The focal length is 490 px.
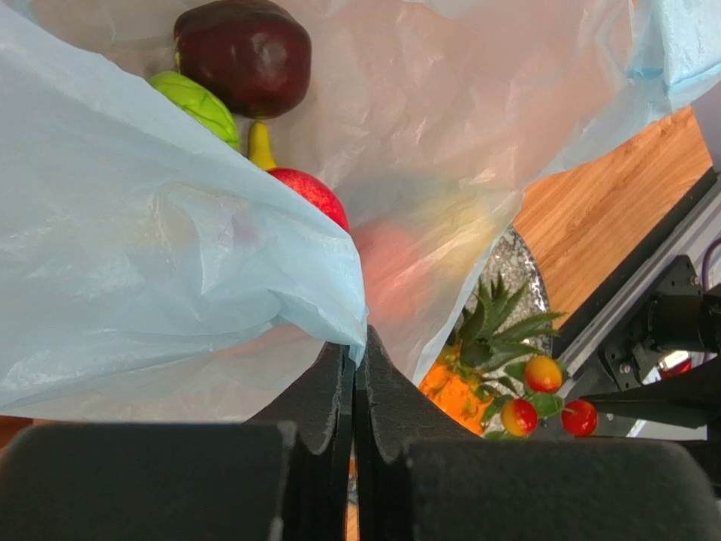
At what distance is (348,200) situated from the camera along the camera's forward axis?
35.1 cm

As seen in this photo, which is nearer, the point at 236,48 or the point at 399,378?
the point at 399,378

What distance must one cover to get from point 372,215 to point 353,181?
0.096ft

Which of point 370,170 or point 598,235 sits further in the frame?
point 598,235

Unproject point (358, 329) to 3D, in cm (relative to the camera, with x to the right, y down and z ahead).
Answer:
(-0.1, 1.5, 12.4)

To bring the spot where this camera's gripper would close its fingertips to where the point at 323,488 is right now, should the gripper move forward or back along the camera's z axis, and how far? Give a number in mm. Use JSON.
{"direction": "back", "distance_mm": 102}

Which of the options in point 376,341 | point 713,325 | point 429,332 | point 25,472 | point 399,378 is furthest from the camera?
point 713,325

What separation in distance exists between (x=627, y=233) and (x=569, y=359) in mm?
173

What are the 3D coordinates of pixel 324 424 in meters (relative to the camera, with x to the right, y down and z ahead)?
(-0.006, 0.024, 0.076)

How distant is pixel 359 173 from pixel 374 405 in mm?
285

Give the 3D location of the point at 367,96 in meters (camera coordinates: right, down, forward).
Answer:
(0.005, -0.128, 0.360)

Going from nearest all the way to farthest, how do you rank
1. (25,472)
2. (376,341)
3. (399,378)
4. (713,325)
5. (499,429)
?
(25,472), (399,378), (376,341), (499,429), (713,325)

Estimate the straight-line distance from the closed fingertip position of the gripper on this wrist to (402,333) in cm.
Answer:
11.9

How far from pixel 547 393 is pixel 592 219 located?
265 mm

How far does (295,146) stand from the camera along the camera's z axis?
0.354 metres

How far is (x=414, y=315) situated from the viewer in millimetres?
273

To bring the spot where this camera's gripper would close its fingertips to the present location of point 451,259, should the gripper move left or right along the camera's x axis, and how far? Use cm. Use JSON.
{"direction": "right", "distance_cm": 5.6}

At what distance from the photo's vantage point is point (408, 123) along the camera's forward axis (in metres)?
0.361

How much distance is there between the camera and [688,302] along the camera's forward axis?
515 millimetres

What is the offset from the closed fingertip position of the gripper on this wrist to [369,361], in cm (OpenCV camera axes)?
(0.4, 0.0, -3.7)

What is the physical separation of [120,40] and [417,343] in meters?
0.263

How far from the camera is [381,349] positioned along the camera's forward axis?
121 mm

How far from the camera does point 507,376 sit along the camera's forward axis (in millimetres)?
345

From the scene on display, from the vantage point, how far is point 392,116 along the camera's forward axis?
1.183 ft

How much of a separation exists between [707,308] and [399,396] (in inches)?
20.57

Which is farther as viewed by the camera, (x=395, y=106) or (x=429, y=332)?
(x=395, y=106)

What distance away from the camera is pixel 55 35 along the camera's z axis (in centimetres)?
28.7
